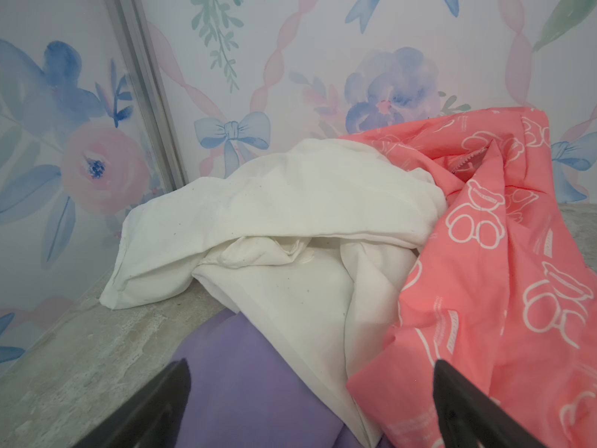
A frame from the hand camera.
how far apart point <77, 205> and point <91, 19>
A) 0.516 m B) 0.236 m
B

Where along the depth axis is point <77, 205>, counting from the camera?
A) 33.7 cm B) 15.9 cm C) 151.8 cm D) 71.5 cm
A

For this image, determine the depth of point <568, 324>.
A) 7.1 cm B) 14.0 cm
B

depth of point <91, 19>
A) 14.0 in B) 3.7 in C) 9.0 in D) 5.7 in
A

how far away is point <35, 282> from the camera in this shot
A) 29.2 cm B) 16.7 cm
A

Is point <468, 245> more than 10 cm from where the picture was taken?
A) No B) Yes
B

